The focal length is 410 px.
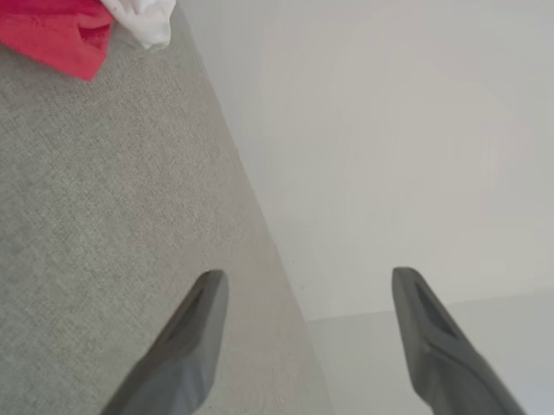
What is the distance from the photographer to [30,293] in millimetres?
165

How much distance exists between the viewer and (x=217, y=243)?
34.6 cm

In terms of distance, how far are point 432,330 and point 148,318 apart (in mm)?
185

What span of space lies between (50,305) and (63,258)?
0.070 ft

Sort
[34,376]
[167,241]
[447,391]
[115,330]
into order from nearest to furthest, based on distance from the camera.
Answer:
[447,391] < [34,376] < [115,330] < [167,241]

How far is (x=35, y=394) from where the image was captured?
0.517ft

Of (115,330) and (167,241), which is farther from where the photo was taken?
(167,241)

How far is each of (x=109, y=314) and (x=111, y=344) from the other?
0.046 ft

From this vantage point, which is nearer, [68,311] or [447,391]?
[447,391]

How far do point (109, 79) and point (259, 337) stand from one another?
0.255 meters

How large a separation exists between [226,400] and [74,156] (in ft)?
0.639

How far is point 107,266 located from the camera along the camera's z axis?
209 mm

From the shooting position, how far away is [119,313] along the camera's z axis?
208 millimetres

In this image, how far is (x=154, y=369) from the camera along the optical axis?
80mm

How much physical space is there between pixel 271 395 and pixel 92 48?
0.327m

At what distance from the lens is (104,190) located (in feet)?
0.720

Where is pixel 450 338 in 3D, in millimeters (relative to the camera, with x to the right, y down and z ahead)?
(33, 25, 75)

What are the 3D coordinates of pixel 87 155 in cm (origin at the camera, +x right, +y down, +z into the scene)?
(-9.1, -2.5, 21.2)

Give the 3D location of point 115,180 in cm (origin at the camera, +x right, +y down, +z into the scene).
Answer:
(-8.5, -1.4, 22.9)

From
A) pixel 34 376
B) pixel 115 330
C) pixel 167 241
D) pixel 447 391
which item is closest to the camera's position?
pixel 447 391

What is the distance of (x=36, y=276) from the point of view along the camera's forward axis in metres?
0.170

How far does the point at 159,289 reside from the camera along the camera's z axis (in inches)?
9.60
